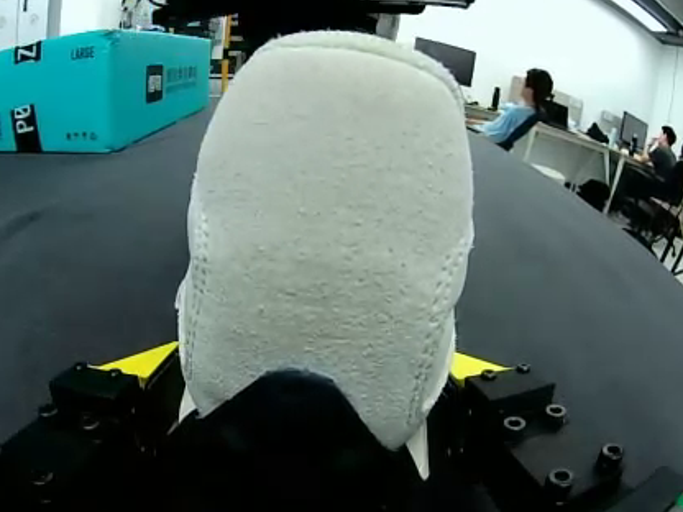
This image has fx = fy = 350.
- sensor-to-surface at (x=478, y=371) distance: 0.09 meters
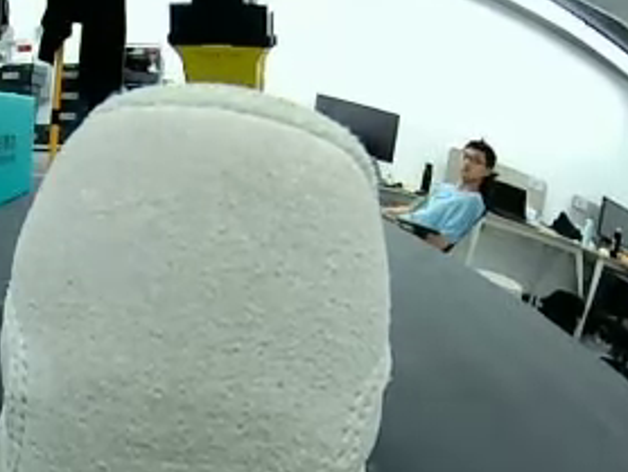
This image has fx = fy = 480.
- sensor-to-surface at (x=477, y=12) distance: 3.44 meters
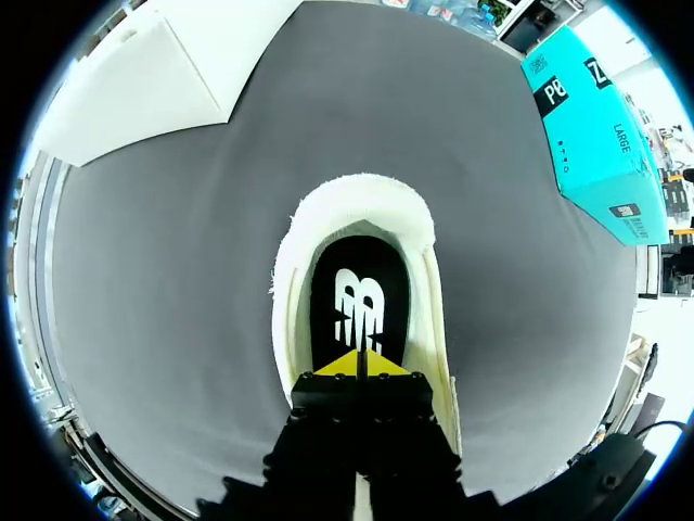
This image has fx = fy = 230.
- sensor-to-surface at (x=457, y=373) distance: 0.19 meters
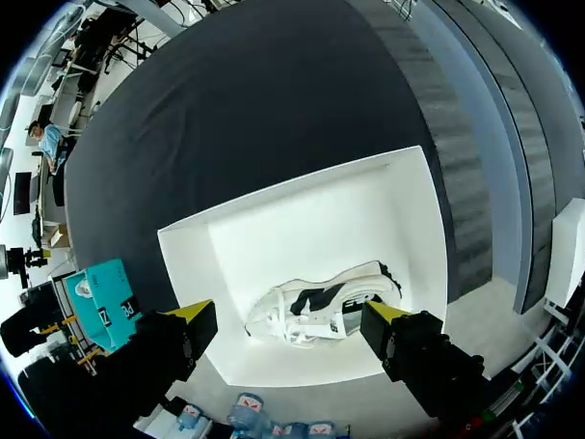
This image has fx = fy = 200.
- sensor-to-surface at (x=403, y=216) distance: 0.32 meters
